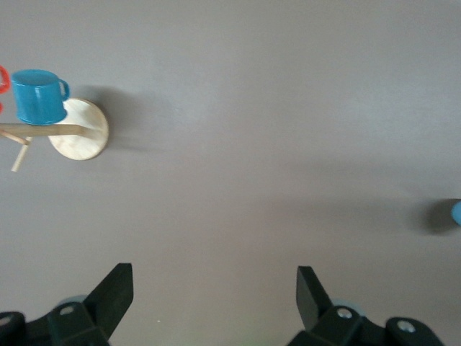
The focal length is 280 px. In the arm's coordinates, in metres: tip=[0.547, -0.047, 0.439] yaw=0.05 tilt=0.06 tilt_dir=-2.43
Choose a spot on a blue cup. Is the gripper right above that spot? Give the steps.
Blue cup: at (40, 93)
Where the gripper would land: (237, 179)
Error right in the image ~ -0.306 m
Error up in the image ~ 0.165 m
Image right, in the arm's axes = (cos(yaw), sin(yaw)) = (cos(0.05), sin(0.05)) = (0.999, 0.050)
Image up, in the arm's axes = (-sin(yaw), cos(yaw)) = (-0.050, 0.999)
Move = error right * image right + error up * image up = -0.306 * (0.999, 0.050) + 0.165 * (-0.050, 0.999) = (-0.314, 0.150) m
Goal = tip + move = (0.547, -0.047) + (-0.314, 0.150) = (0.233, 0.103) m
Distance to move = sqrt((-0.314)**2 + 0.150**2) = 0.348 m
Lined up (within 0.02 m)? 0.348 >= 0.02, so no
